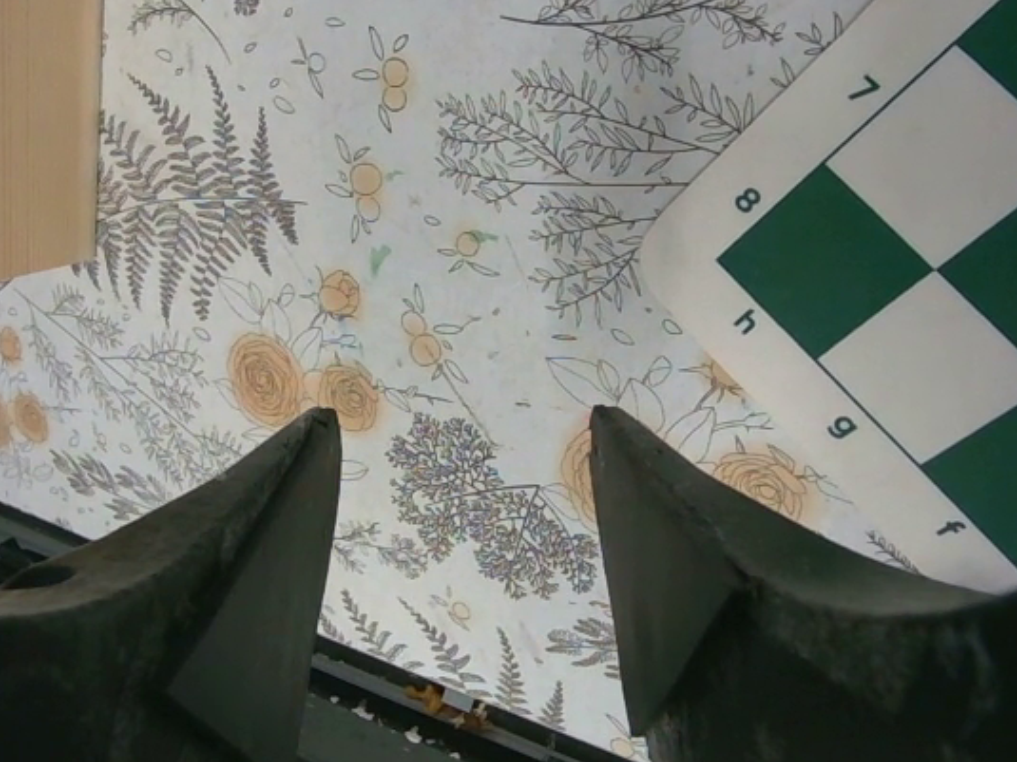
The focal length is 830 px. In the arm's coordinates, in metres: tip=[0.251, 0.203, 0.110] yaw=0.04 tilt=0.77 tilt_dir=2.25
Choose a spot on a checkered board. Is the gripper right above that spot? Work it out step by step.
Checkered board: at (955, 259)
Spot straight below the gripper: (651, 296)
Gap right in the image ~ 0.074 m
Gap up in the image ~ 0.018 m
Image right, in the arm's axes = (cos(yaw), sin(yaw)) = (cos(0.04), sin(0.04)) = (0.999, 0.040)
Image up, in the arm's axes = (-sin(yaw), cos(yaw)) = (-0.040, 0.999)
Move = gap right * image right + gap up * image up = 0.074 * (0.999, 0.040) + 0.018 * (-0.040, 0.999) = (0.073, 0.021) m
Target = tip + move = (0.251, 0.203) + (0.073, 0.021) = (0.324, 0.224) m
Distance to move = sqrt(0.073**2 + 0.021**2) = 0.076 m
Lined up (within 0.02 m)? 0.076 >= 0.02, so no
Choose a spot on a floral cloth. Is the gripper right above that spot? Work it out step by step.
Floral cloth: at (445, 50)
Spot straight below the gripper: (651, 296)
Gap right in the image ~ -0.067 m
Gap up in the image ~ 0.069 m
Image right, in the arm's axes = (cos(yaw), sin(yaw)) = (cos(0.04), sin(0.04)) = (0.999, 0.040)
Image up, in the arm's axes = (-sin(yaw), cos(yaw)) = (-0.040, 0.999)
Move = gap right * image right + gap up * image up = -0.067 * (0.999, 0.040) + 0.069 * (-0.040, 0.999) = (-0.070, 0.066) m
Target = tip + move = (0.251, 0.203) + (-0.070, 0.066) = (0.181, 0.269) m
Distance to move = sqrt((-0.070)**2 + 0.066**2) = 0.096 m
Lined up (within 0.02 m)? 0.096 >= 0.02, so no
